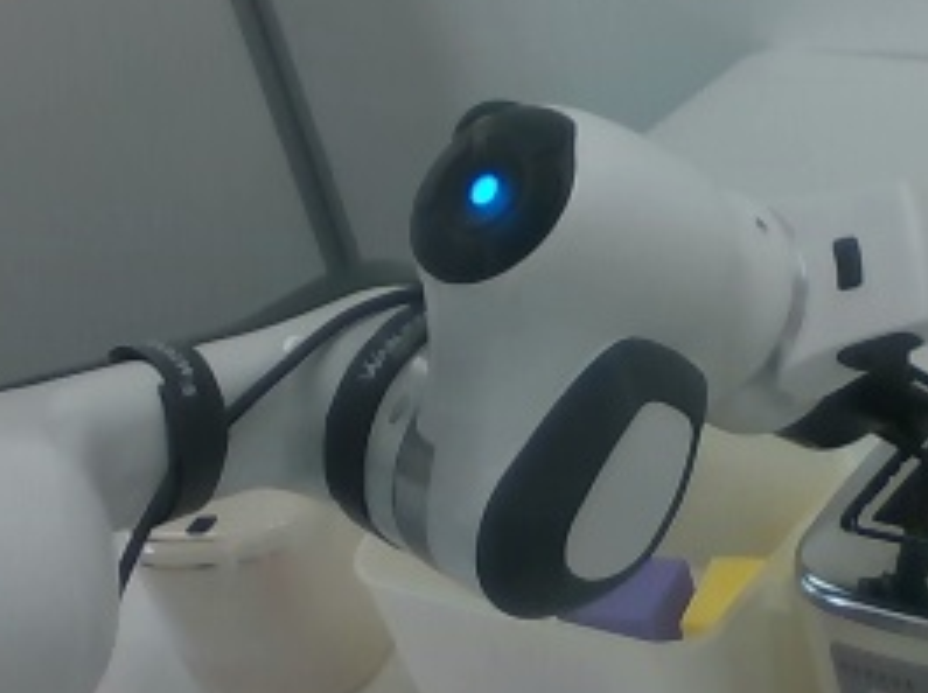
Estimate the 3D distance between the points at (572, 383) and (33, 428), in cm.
18.5
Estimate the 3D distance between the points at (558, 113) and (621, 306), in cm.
7.0
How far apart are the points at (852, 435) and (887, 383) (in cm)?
2.7
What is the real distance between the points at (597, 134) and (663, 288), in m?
0.059
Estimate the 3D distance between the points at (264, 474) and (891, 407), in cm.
26.0
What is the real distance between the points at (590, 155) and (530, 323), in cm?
6.1
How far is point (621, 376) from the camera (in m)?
0.745
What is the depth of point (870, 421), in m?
0.887
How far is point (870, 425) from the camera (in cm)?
88.9
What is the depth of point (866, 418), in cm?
88.4
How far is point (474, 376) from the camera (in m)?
0.737
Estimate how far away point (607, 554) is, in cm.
76.7
